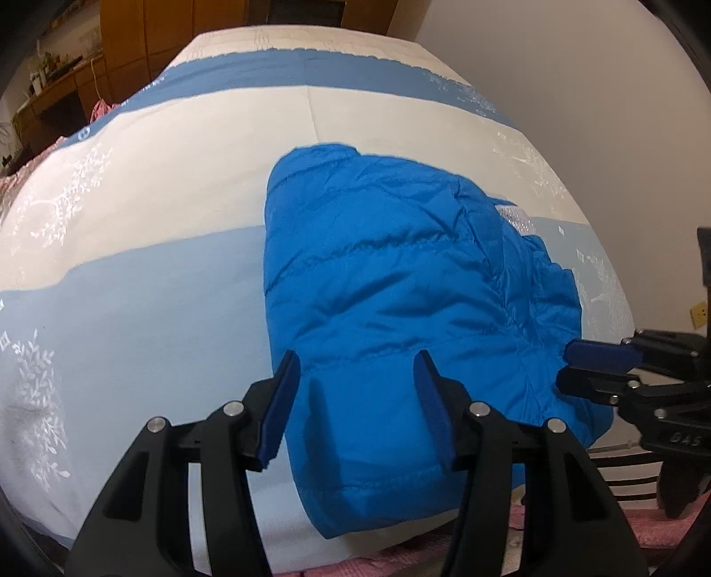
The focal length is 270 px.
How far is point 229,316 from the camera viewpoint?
0.21 meters

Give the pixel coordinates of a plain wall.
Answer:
[577,89]

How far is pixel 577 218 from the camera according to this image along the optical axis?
468mm

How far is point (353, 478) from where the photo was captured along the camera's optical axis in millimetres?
96

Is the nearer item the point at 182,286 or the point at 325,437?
the point at 325,437

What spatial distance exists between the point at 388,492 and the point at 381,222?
0.450 ft

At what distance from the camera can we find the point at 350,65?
1.668 ft

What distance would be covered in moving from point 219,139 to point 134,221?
0.537ft

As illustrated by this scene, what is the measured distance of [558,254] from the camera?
0.37m

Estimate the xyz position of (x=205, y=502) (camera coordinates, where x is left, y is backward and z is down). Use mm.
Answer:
(33, -39, 46)

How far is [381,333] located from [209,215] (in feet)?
0.75

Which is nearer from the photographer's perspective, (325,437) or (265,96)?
(325,437)

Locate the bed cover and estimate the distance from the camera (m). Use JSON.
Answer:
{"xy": [155, 177], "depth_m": 0.254}

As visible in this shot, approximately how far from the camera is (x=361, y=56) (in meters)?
0.57

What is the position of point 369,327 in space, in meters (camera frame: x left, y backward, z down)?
(-0.006, -0.132, 0.017)

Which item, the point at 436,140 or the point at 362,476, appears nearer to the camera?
the point at 362,476

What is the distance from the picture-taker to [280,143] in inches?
12.53

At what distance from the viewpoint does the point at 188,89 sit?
0.34 m

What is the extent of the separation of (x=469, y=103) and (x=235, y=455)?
84.4 cm

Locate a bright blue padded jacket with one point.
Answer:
[400, 266]
